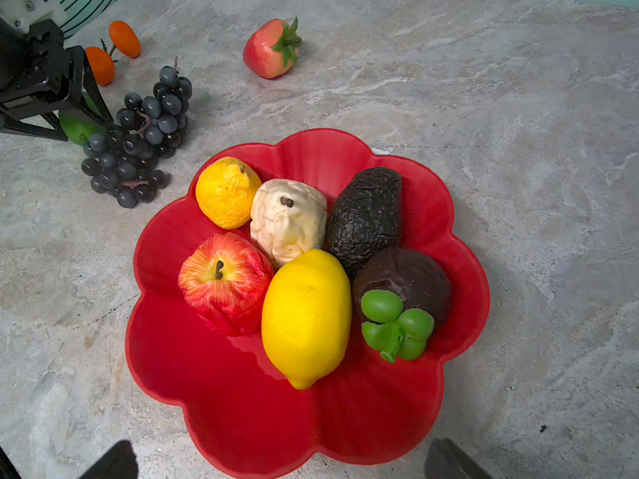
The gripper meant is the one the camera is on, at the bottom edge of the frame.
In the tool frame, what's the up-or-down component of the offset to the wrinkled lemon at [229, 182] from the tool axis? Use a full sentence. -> In the eye-in-hand camera, the up/down gap between the gripper's aim and the wrinkled lemon at [229, 182] is 2.9cm up.
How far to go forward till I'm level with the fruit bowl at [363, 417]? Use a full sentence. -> For the fingertips to be even with the fruit bowl, the arm must advance 8.5cm.
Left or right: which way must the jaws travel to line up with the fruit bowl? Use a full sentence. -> In this image, the fruit bowl sits on the gripper's right.
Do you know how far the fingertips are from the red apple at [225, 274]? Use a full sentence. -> The distance from the fingertips to the red apple at [225, 274] is 14.6cm.
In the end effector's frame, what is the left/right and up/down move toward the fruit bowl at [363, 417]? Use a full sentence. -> To line the gripper up with the fruit bowl at [363, 417] in its own frame, it should move 5.4cm right and 8.2cm down.
